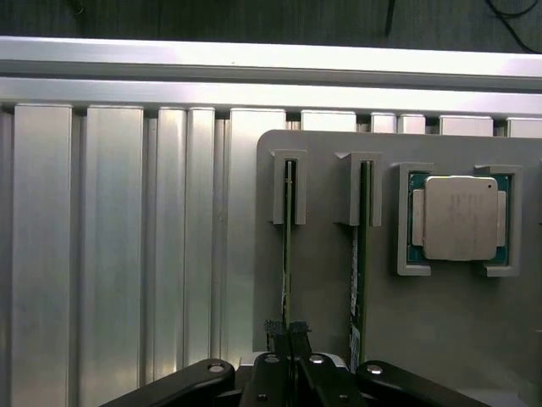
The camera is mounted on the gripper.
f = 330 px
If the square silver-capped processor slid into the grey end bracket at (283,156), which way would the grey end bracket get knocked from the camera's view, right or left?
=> Left
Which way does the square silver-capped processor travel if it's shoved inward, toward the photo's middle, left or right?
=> Left
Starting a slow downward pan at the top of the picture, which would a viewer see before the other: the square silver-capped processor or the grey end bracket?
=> The grey end bracket
